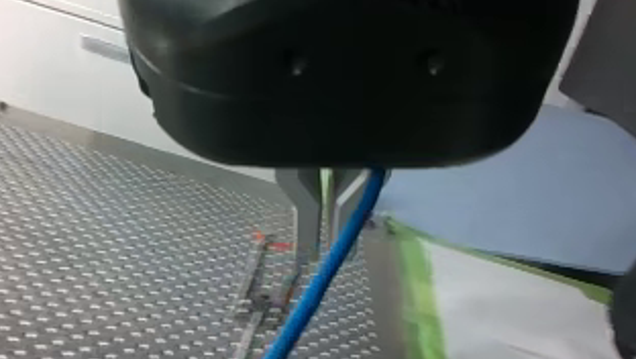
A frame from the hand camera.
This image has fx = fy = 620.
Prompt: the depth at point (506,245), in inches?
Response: 35.5

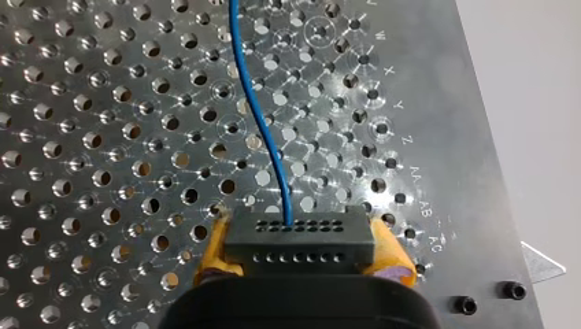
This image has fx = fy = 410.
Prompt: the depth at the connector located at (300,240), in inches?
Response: 4.3

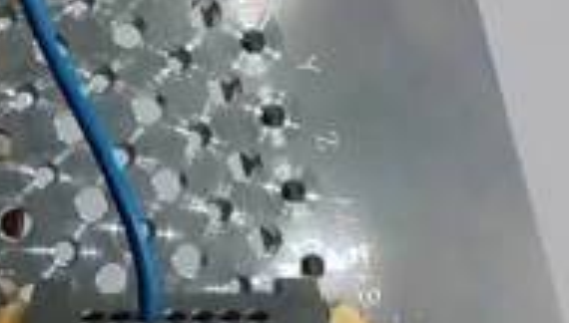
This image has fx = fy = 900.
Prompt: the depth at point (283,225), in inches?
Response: 9.1

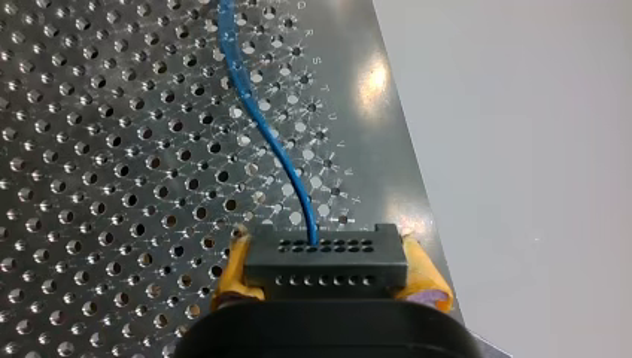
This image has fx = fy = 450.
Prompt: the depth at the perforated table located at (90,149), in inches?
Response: 11.4

